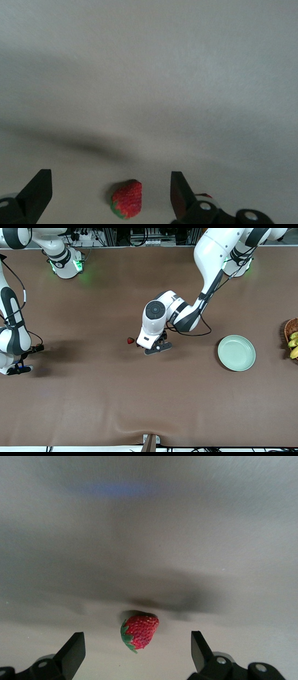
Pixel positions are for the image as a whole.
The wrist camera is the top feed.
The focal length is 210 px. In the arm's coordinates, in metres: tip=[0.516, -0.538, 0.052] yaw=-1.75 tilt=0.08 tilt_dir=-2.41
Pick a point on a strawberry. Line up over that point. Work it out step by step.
Strawberry: at (128, 199)
Going straight down, the gripper lands at: (111, 155)
Error right in the image ≈ 0.015 m
Error up in the image ≈ -0.039 m
Image right, in the arm's axes = (cos(yaw), sin(yaw)) = (cos(-1.75), sin(-1.75)) = (-0.178, -0.984)
Image up, in the arm's axes = (-sin(yaw), cos(yaw)) = (0.984, -0.178)
Move = error right · image right + error up · image up = 0.015 · (-0.178, -0.984) + (-0.039) · (0.984, -0.178) = (-0.041, -0.008) m
New position = tip + move = (0.516, -0.538) + (-0.041, -0.008) = (0.475, -0.546) m
Distance to move = √((-0.041)² + (-0.008)²) = 0.042 m
Lined up to begin with (within 0.02 m)? 0.042 ≥ 0.02, so no
